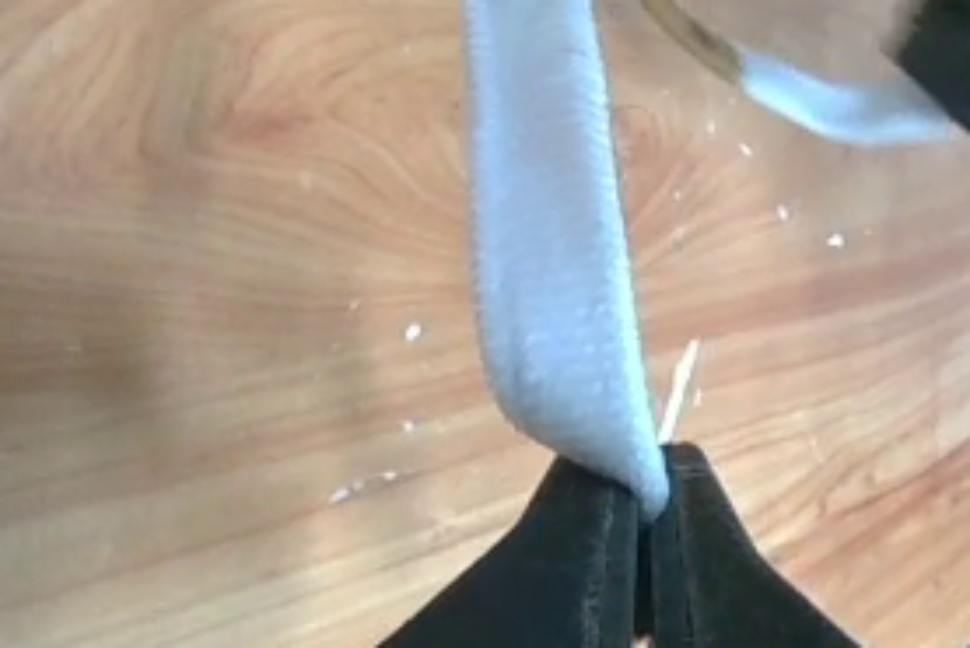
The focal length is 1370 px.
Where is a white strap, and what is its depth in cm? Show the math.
Position in the image: (551, 278)
Edge pixels: (471, 212), (617, 191)
Apparent size = √((617 - 471)² + (212 - 191)²) = 148 px
Real size ≈ 1.4 cm
Depth = focal length · real size / apparent size = 1370 · 1.4 / 148 = 13.0 cm
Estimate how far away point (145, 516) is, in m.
0.171
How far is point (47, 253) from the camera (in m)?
0.155
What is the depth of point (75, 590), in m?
0.164
